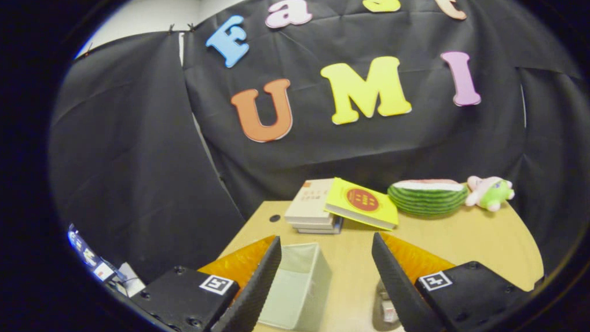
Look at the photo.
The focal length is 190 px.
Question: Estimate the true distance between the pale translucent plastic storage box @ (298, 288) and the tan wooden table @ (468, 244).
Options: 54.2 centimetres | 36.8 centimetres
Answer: 54.2 centimetres

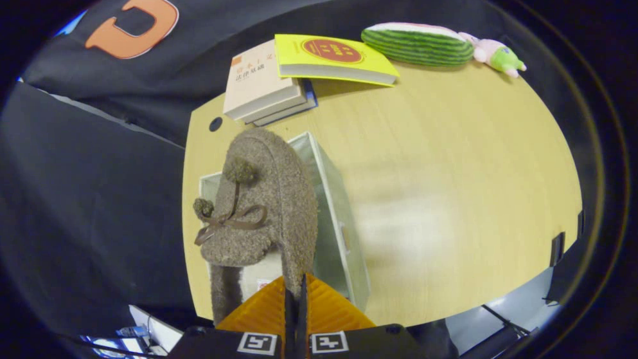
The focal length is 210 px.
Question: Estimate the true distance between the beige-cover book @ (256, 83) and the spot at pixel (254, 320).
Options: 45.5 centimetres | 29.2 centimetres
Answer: 45.5 centimetres

